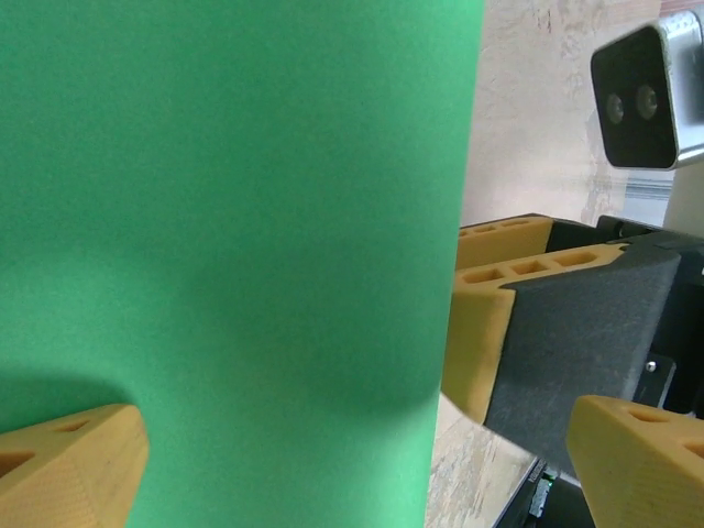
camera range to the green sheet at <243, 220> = 4 in.
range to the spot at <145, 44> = 3 in.
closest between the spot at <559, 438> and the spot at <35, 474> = The spot at <35, 474>.
